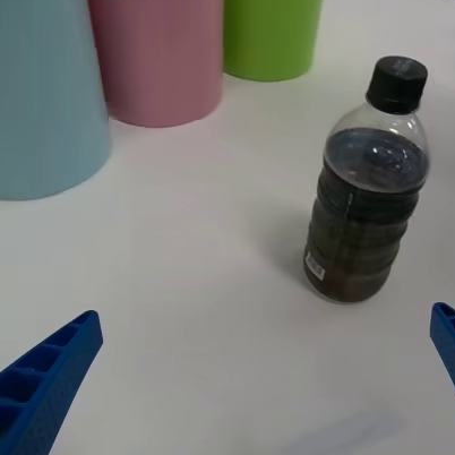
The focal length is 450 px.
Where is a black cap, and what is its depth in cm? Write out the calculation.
Pixel: (393, 85)
Endpoints: (388, 113), (406, 58)
Apparent size = √((406 - 388)² + (113 - 58)²) = 58 px
Actual size ≈ 3.3 cm
Distance from the camera = focal length × actual size / apparent size = 450 × 3.3 / 58 = 25.6 cm
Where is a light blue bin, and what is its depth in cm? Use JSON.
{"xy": [53, 118], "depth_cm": 36.3}
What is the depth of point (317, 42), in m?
0.700
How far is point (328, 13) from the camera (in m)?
0.791
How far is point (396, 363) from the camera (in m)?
0.309
